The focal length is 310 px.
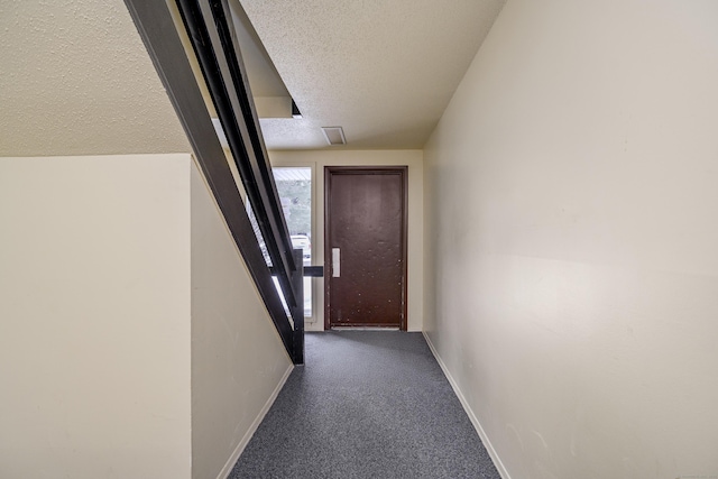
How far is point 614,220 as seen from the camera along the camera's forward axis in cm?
78

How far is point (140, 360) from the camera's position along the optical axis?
46.8 inches

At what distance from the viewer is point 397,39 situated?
1.62 meters

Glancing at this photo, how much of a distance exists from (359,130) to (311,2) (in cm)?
164

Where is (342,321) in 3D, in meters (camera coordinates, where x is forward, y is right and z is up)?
(3.84, -0.20, -1.00)

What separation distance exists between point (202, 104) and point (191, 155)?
19cm

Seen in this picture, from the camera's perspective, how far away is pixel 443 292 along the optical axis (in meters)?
2.62

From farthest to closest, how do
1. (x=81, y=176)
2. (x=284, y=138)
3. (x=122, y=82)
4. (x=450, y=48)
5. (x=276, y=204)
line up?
(x=284, y=138), (x=276, y=204), (x=450, y=48), (x=81, y=176), (x=122, y=82)

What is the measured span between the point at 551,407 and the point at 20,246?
6.57ft

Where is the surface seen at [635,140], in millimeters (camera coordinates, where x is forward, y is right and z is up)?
(718, 633, 226)

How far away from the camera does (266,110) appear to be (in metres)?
2.68

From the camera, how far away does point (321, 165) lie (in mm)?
3730

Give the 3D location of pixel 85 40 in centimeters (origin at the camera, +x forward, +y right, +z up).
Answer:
(79, -69, 50)

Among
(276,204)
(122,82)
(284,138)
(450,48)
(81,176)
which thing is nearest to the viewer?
(122,82)

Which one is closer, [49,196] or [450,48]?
[49,196]

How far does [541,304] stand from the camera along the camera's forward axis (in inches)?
44.0

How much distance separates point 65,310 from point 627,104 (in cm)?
190

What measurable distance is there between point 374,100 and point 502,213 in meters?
1.38

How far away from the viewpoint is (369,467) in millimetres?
1536

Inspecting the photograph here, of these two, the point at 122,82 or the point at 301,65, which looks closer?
the point at 122,82

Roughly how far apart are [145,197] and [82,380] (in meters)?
0.75

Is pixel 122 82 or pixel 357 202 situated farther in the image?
pixel 357 202

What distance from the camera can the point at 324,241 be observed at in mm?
3756
